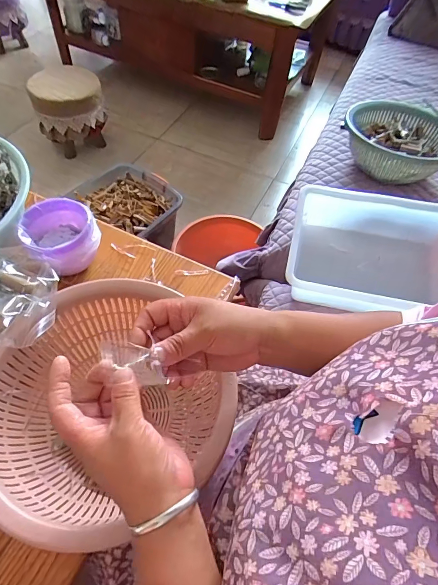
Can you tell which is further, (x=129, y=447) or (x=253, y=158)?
(x=253, y=158)

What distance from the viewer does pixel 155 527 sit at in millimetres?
251

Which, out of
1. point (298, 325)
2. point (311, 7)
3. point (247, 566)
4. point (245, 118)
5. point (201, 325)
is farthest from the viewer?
point (245, 118)

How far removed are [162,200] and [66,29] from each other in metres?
1.326

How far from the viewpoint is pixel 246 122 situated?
1.717 m

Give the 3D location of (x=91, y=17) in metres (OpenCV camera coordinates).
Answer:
(-0.625, -1.345, 1.744)

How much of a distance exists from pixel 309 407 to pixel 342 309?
466 millimetres

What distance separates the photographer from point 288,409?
0.989ft

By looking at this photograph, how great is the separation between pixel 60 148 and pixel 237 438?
153.3 centimetres

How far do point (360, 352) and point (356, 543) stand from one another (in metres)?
0.144

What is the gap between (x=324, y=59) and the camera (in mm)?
1906

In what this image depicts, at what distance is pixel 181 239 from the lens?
50.74 inches

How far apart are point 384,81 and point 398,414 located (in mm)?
1281

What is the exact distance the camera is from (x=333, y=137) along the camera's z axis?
3.364 ft

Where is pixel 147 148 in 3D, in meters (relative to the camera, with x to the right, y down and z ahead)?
(-0.339, -0.684, 1.689)

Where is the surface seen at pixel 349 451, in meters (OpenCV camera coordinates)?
(0.086, 0.104, 0.232)

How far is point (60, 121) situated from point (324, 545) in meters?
1.588

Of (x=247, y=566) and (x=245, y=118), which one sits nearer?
(x=247, y=566)

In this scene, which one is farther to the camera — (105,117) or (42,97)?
(105,117)

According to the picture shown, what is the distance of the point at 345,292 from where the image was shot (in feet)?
2.059

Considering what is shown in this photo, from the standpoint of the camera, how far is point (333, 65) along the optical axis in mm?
1997

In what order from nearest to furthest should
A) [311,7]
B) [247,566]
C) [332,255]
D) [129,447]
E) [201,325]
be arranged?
[247,566]
[129,447]
[201,325]
[332,255]
[311,7]

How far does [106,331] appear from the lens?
50.7cm
